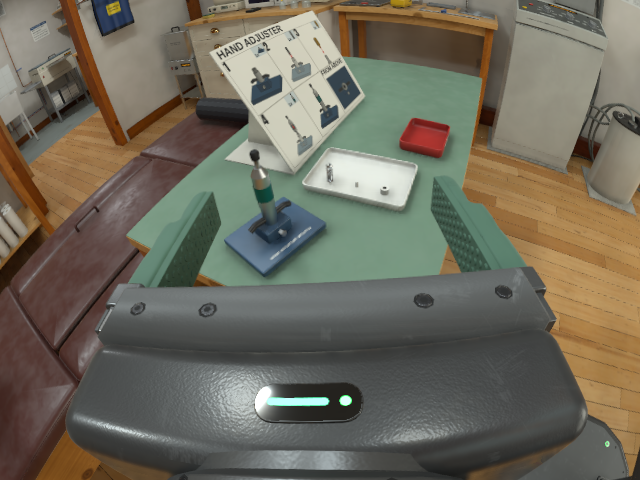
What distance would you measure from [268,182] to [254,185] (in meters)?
0.020

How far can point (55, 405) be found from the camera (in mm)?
506

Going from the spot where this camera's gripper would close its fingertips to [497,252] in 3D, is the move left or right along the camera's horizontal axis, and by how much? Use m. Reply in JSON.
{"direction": "right", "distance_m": 0.059}

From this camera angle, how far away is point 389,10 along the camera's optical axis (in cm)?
164.3

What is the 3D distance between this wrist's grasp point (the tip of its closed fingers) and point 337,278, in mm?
332

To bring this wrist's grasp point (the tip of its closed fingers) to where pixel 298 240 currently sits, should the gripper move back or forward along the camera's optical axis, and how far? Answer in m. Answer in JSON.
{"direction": "forward", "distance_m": 0.358}

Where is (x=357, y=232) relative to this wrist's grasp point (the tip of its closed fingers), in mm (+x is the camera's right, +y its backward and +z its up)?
(61, -381, -8)

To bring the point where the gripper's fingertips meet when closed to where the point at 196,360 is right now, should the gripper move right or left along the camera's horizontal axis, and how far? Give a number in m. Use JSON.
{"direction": "left", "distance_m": 0.027}

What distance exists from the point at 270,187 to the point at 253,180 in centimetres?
2.9

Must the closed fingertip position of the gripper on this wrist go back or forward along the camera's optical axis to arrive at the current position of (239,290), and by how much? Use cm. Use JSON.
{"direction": "back", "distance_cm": 8.4}

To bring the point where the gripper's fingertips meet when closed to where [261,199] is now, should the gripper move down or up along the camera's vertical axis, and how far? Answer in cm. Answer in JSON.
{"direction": "up", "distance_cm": 3.9}

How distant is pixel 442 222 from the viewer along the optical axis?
5.64 inches

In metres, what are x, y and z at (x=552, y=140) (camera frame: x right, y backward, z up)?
(1.581, -1.762, 0.677)

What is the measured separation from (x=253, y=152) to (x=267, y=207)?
0.093m

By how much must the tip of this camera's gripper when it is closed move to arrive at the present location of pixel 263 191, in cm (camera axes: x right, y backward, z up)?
(-8.2, -29.7, 4.9)

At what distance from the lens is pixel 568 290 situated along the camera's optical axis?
1262 millimetres

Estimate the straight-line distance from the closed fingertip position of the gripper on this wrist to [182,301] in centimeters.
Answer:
10.0

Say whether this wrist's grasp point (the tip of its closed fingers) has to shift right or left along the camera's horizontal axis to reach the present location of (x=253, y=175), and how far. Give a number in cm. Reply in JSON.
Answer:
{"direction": "left", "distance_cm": 9.5}

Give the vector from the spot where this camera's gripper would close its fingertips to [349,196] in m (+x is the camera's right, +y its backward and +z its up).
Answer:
(0.052, -0.426, 0.058)

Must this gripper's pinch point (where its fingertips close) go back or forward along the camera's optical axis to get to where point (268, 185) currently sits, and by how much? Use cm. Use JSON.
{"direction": "forward", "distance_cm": 29.8}
